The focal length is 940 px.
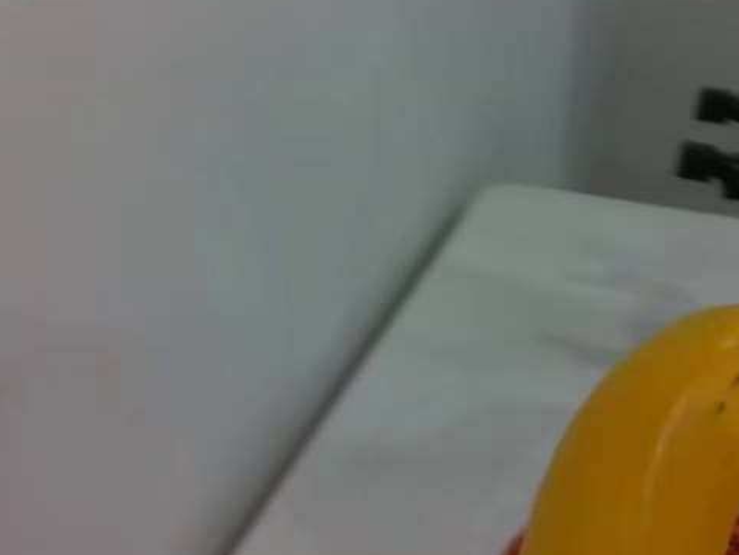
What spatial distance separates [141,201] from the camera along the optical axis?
0.516 meters

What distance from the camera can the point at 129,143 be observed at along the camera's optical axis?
0.493 metres

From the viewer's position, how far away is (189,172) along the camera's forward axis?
550mm

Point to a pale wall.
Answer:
(209, 192)

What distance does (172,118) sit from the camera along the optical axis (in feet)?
1.713

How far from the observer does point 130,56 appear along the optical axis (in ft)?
1.566

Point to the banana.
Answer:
[670,463]

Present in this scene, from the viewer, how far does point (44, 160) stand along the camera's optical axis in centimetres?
44.0

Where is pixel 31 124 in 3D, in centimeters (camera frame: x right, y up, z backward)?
(-15.2, 6.9, -42.8)

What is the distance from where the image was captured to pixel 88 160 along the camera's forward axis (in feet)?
1.537

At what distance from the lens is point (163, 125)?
1.695 feet
